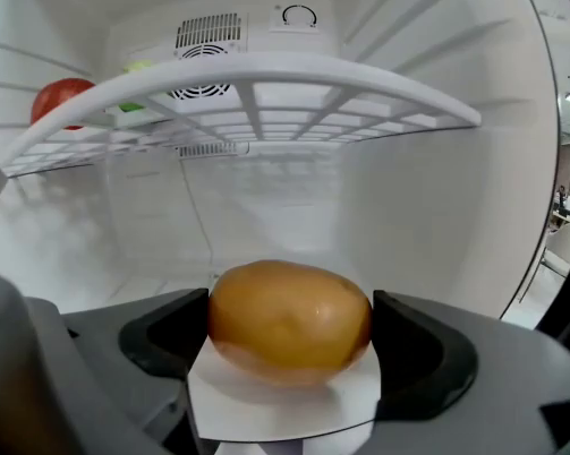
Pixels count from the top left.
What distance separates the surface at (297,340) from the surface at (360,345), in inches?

1.6 in.

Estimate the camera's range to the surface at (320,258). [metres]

0.243 m.

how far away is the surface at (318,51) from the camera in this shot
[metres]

0.147 m.

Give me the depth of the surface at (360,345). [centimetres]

8.8 cm.

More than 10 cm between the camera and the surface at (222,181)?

Yes.

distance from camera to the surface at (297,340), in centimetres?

8.2 cm.

